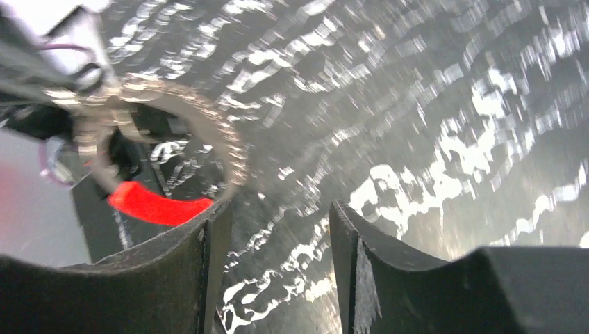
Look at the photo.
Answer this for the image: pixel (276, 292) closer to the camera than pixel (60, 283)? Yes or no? no
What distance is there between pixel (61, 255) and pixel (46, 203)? 9.4 cm
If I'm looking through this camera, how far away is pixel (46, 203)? 42.8 cm
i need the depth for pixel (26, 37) 17.0 cm
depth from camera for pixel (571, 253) 3.3 cm
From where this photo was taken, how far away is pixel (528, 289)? 3.1 cm
